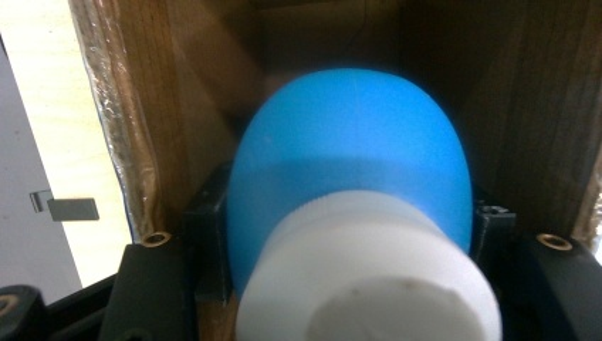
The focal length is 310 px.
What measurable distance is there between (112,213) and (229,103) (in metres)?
0.216

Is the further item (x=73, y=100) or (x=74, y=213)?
(x=74, y=213)

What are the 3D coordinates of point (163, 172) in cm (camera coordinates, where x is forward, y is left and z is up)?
(7.6, 3.4, 0.0)

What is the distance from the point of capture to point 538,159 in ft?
0.253

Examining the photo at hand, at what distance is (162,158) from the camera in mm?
76

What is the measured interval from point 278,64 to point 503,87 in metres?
0.149

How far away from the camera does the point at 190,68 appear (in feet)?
0.306

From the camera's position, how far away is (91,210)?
279 mm

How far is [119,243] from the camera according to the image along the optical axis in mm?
288

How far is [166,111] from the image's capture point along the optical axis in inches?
3.09

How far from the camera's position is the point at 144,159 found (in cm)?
6.8

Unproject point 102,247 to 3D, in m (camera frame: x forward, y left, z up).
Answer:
(0.291, 0.189, -0.073)

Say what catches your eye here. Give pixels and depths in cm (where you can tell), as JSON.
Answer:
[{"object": "box", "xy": [176, 91], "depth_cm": 8.4}, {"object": "white cap", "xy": [355, 213]}]

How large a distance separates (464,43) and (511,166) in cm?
6.0

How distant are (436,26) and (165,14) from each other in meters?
0.113

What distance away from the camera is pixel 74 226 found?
28.6 cm

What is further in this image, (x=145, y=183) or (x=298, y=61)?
(x=298, y=61)
